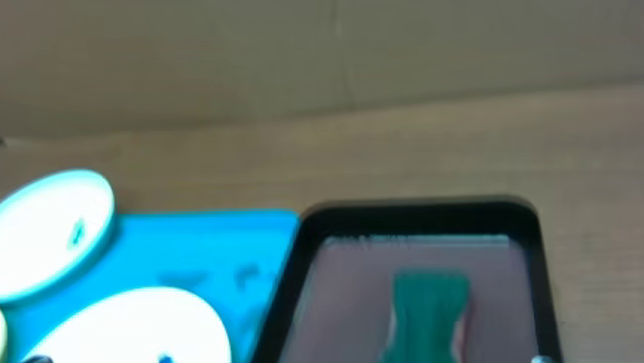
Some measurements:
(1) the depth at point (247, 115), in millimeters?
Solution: Around 709 millimeters.
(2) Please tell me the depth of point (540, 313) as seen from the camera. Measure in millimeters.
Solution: About 329 millimeters from the camera.
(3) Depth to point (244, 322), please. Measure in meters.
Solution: Somewhere near 0.385 meters.
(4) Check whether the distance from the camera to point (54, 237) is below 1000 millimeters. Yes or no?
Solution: Yes
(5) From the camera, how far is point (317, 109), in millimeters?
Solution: I'd say 673 millimeters.
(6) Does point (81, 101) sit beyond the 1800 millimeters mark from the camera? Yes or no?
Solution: No
